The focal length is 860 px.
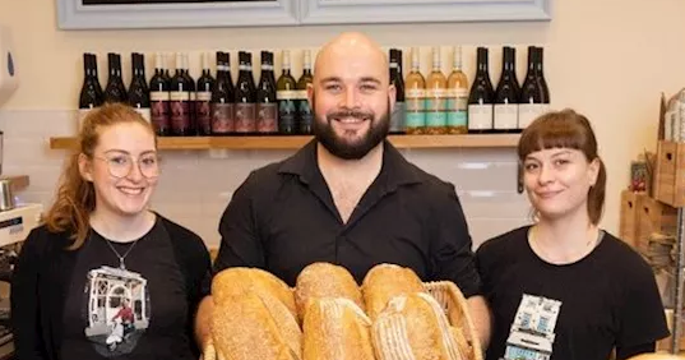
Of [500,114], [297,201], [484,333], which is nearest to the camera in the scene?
[484,333]

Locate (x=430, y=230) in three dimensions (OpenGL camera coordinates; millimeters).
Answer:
(230, -134, -2228)

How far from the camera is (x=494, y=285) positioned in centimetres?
207

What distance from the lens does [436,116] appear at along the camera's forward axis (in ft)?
11.8

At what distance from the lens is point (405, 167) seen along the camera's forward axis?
231cm

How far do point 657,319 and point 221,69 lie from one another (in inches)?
94.9

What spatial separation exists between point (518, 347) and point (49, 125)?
109 inches

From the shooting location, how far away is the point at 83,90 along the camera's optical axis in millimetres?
3927

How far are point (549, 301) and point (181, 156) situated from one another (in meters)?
2.40

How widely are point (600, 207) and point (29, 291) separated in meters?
1.43

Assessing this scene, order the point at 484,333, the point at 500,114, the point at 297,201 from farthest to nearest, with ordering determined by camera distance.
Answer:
the point at 500,114 > the point at 297,201 > the point at 484,333

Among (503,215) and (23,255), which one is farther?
(503,215)

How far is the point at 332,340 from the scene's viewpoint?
1.42m

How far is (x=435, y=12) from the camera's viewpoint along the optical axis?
3.75 meters

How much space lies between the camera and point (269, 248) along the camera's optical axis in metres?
2.23

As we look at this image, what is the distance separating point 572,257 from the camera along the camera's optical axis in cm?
202

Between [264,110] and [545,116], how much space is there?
194cm

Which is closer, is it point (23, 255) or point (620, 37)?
point (23, 255)

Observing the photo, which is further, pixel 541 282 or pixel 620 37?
pixel 620 37

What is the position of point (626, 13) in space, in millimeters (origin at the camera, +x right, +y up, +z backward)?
(1208, 695, -3729)

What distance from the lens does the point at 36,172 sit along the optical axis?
403 cm

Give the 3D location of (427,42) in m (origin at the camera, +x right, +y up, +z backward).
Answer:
(0.37, 0.58, -3.80)

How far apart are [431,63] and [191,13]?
1068 millimetres
